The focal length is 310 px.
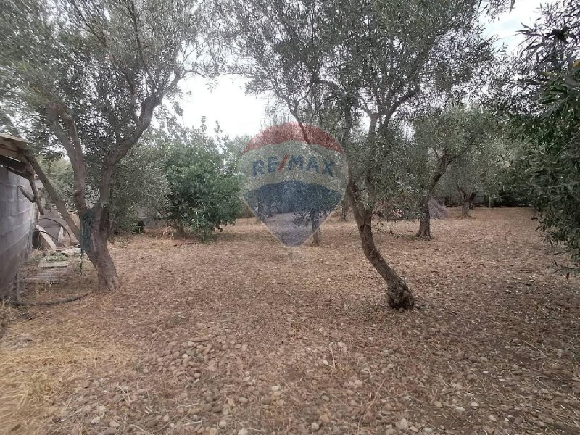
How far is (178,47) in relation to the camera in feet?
16.6

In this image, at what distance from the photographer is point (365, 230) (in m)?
4.73

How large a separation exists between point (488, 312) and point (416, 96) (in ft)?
11.5

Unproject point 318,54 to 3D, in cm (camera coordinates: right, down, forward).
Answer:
(40, -227, 426)

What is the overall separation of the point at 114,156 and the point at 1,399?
3.77m

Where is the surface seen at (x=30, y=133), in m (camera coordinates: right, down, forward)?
(-4.30, -1.38, 5.07)

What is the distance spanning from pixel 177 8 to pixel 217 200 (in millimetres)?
7939

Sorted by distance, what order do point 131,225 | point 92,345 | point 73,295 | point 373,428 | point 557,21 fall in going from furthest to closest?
1. point 131,225
2. point 73,295
3. point 92,345
4. point 557,21
5. point 373,428

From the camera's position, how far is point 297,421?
2.62 meters

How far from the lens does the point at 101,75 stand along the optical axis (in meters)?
5.18

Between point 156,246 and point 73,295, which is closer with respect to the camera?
point 73,295

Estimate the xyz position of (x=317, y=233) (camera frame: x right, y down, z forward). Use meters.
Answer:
(0.98, 0.55, 10.78)

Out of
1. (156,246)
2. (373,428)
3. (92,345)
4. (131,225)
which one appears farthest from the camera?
(156,246)

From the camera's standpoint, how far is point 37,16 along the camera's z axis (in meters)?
4.10

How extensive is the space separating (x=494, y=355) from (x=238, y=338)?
3.08 meters

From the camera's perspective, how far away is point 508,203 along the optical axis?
21.1 metres

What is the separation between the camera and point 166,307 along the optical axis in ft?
16.9

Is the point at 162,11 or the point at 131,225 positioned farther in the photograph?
the point at 131,225

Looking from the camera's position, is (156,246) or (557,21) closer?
(557,21)

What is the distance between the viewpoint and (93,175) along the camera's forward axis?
5836 millimetres

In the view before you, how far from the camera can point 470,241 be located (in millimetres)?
10391

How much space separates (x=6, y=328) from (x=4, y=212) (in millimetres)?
3492

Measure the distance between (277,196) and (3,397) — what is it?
30.5 ft
